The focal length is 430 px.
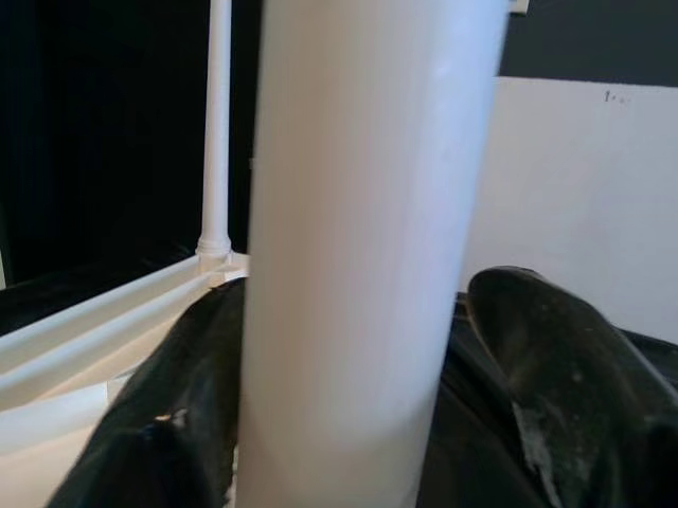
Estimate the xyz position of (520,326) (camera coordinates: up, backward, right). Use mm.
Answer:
(-15, -76, 33)

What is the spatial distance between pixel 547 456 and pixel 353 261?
0.150ft

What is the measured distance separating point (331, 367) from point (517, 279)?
1.68 inches

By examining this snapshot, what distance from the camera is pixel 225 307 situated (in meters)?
0.08

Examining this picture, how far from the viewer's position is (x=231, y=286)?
82 millimetres

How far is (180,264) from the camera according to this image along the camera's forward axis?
2.089 ft

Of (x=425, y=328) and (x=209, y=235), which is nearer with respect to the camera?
(x=425, y=328)

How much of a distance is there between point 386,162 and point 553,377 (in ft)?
0.15

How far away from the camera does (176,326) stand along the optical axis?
7.1 centimetres

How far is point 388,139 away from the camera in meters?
0.06

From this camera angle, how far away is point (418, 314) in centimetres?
6.8

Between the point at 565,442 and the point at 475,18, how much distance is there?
2.52 inches

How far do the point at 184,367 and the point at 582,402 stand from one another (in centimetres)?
6.1

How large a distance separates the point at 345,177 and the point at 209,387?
3.7 cm

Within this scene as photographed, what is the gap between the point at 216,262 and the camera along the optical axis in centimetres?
65.9

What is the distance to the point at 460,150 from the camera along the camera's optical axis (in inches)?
2.40

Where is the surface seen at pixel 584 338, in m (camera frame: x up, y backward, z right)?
(-0.015, -0.066, 0.038)

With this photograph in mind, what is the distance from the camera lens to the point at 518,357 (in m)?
0.07

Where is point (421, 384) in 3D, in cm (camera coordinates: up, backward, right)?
(-2.4, -7.2, 1.4)

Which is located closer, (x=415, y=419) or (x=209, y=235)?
(x=415, y=419)
